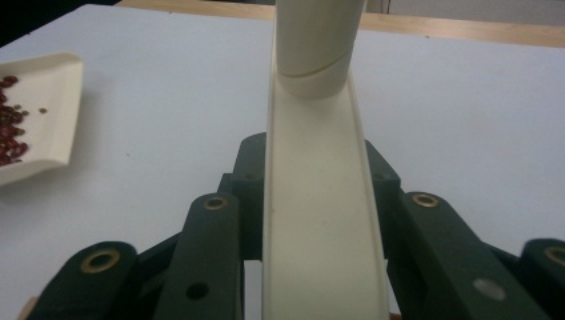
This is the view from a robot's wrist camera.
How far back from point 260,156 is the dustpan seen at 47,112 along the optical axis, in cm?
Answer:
21.2
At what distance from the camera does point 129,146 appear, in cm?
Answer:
27.4
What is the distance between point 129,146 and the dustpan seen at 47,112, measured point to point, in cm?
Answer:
11.7
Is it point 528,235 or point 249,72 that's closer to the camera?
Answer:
point 528,235
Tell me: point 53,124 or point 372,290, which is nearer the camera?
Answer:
point 372,290
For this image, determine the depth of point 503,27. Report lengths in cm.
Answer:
38.8
